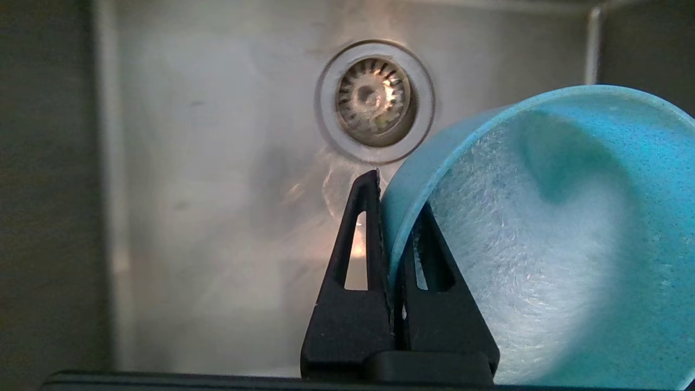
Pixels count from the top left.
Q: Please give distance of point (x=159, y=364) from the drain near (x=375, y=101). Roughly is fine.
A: roughly 32 centimeters
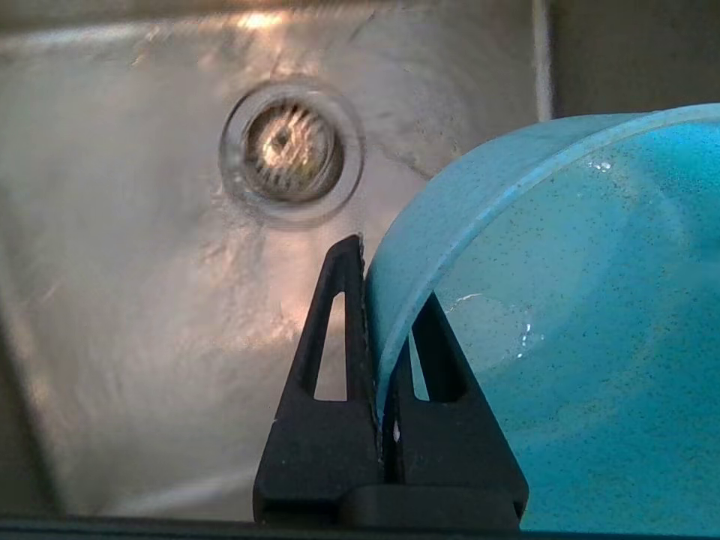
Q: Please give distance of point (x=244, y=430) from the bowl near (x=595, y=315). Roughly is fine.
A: roughly 33 centimeters
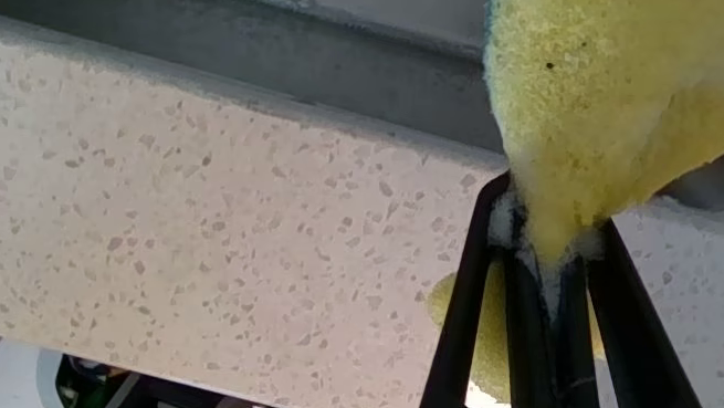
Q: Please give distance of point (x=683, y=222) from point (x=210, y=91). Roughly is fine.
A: roughly 15 centimeters
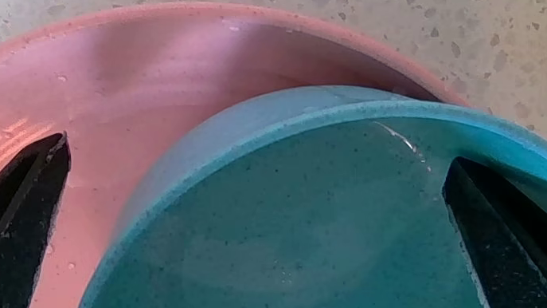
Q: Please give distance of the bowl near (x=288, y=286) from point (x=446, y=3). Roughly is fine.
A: roughly 9 centimeters
